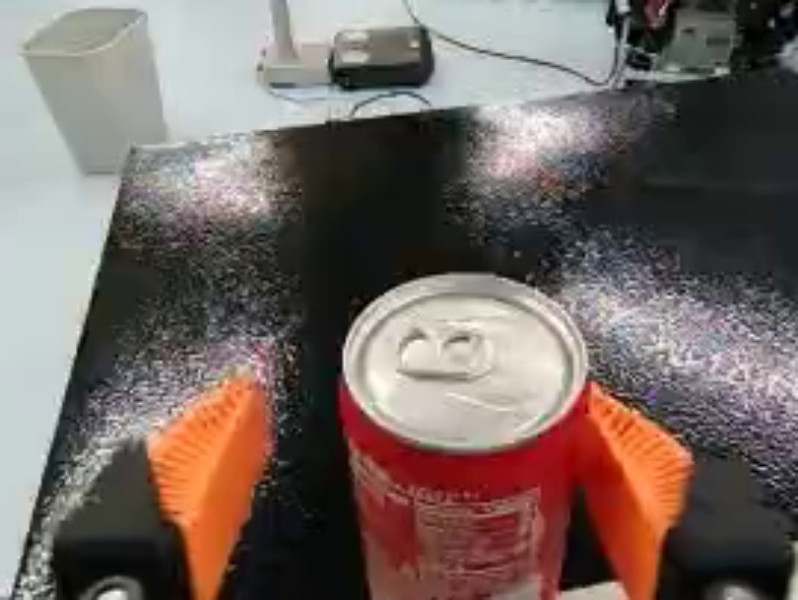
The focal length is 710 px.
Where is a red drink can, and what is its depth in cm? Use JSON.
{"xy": [456, 498], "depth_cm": 15.2}
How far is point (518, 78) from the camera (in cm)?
244.3
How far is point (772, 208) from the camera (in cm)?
37.9
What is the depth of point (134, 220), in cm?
40.0
